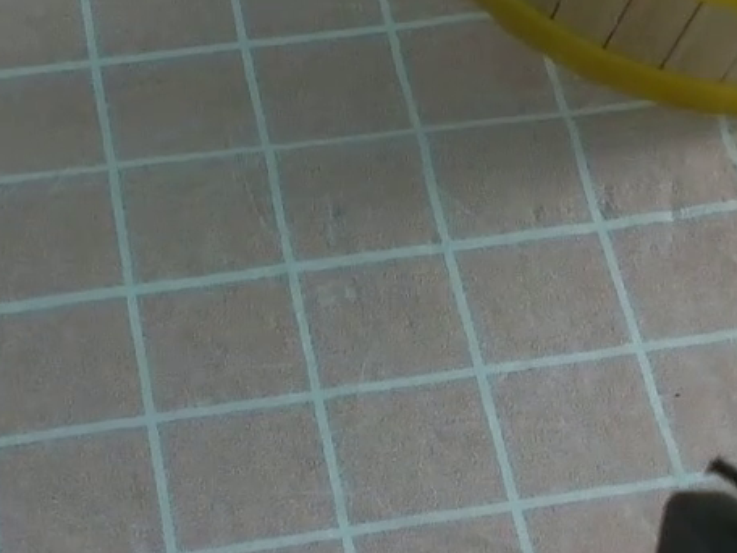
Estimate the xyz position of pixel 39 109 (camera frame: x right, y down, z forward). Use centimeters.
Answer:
(-10.1, -5.1, 43.9)

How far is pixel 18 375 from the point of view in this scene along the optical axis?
0.403m

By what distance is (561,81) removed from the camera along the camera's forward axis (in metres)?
0.476

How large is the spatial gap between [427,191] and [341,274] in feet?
0.131

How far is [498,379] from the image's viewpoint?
1.411ft

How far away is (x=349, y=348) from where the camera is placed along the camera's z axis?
425mm

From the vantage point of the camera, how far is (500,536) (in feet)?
1.346

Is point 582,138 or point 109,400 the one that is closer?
point 109,400

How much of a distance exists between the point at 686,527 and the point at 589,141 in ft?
1.194

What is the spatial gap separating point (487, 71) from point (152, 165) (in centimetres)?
11.3

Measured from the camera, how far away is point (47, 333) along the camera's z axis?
1.343ft

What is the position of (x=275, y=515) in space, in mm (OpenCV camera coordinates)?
(-25, 65, 401)

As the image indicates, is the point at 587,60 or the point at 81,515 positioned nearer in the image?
the point at 81,515

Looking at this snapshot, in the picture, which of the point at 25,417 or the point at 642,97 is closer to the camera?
the point at 25,417

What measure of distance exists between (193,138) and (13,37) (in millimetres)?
66

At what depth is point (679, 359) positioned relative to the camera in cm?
44.3

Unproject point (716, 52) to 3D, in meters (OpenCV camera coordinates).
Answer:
(0.102, -0.067, 0.448)

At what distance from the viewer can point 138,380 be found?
1.341ft

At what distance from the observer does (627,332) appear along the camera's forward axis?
1.456ft

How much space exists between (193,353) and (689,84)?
0.579 feet

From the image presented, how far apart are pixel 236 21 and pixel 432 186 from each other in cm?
8.3
